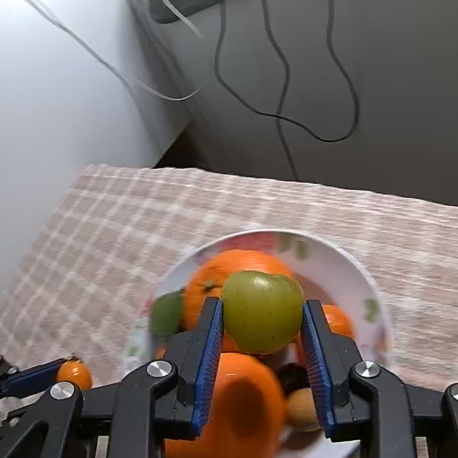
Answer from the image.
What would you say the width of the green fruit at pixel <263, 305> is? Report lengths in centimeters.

2.8 cm

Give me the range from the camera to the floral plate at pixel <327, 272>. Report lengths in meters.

0.206 m

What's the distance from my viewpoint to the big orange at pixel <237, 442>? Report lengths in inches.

4.7 in

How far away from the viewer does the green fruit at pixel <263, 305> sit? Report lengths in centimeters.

10.9 cm

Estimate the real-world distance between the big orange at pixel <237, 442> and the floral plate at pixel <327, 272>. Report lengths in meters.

0.122 m

